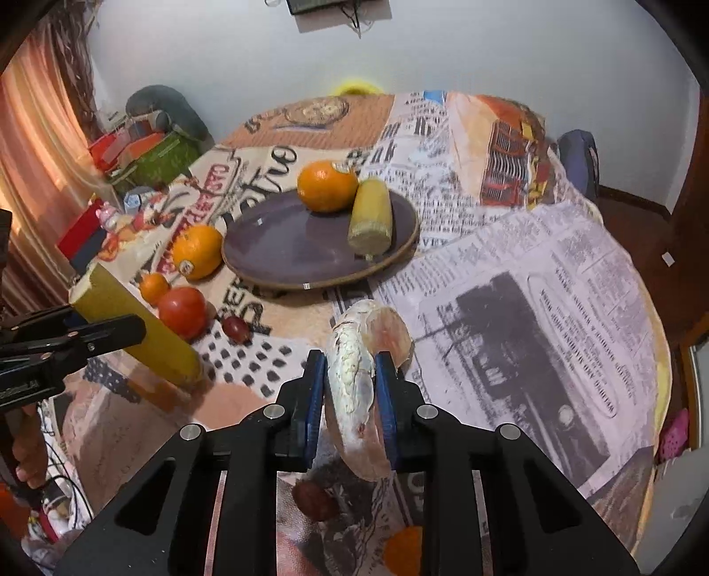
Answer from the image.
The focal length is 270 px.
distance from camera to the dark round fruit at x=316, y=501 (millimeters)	122
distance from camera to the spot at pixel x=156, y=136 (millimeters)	1065
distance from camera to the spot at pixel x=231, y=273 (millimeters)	265
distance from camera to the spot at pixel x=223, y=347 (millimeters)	211
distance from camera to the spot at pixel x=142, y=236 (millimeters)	329
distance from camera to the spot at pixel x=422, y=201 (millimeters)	280
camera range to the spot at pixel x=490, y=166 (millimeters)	286
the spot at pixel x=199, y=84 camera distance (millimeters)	1020
